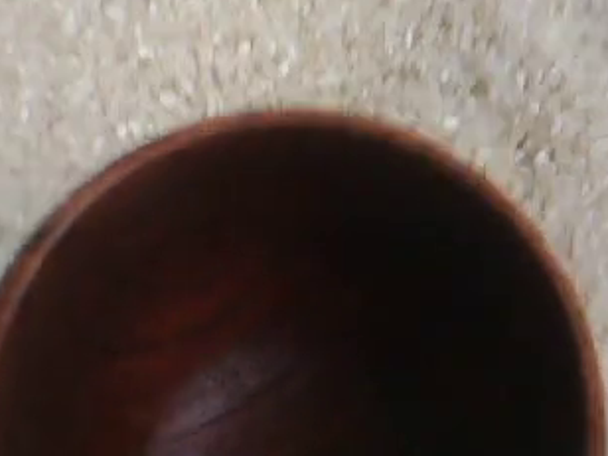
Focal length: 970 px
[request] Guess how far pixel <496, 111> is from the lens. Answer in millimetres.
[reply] Roughly 200 mm.
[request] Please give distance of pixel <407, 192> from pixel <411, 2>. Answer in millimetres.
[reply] 98 mm or so.
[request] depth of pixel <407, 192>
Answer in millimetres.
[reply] It's about 123 mm away.
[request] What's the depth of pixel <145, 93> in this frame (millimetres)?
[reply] The depth is 203 mm.
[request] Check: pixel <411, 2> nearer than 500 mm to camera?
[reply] Yes
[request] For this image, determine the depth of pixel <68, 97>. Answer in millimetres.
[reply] Roughly 198 mm from the viewpoint.
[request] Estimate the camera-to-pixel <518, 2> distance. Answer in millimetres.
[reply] It's roughly 205 mm from the lens.
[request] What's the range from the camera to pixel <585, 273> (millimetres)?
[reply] About 184 mm.
